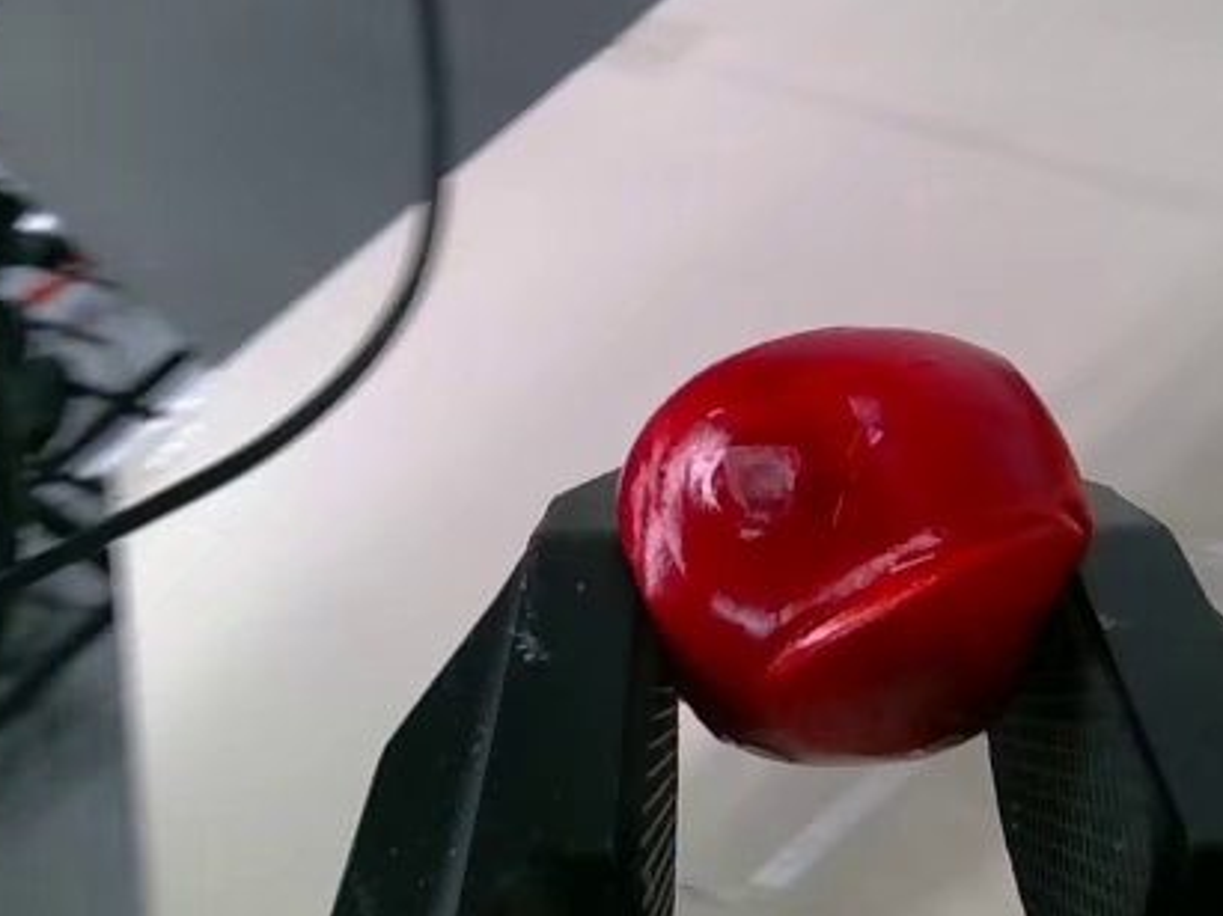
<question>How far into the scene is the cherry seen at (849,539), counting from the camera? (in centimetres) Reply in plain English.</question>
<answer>The z-distance from the camera to the cherry seen at (849,539) is 6.7 cm.</answer>
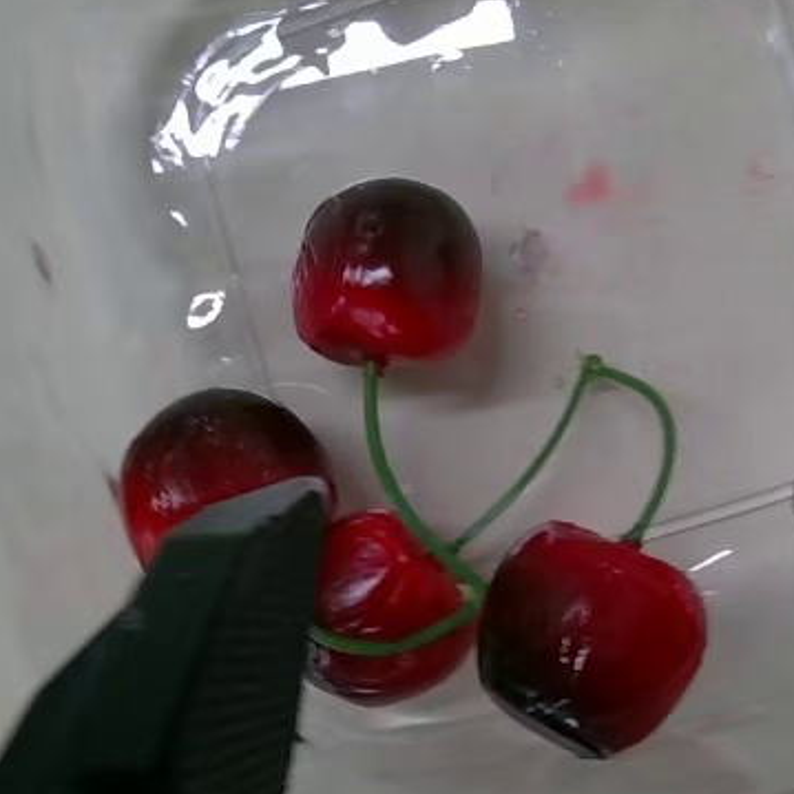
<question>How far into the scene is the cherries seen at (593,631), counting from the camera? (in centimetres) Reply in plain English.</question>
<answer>The z-distance from the camera to the cherries seen at (593,631) is 11.3 cm.</answer>
